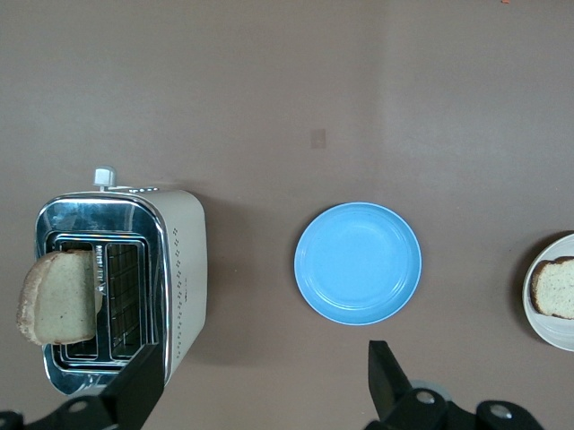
**Question:** I want to know how far the surface at (469, 143) is from the camera.
**Answer:** Approx. 0.540 m

**Question:** please estimate depth for the surface at (544, 184)
**Answer:** Approx. 0.545 m

**Question:** i need the depth for the surface at (443, 115)
**Answer:** Approx. 0.536 m

**Question:** 0.4 m — is the surface at (553, 178) closer than that to the camera? Yes or no?
**Answer:** No

**Question:** What's the z-distance of the surface at (339, 23) from the camera?
**Answer:** Approx. 0.523 m

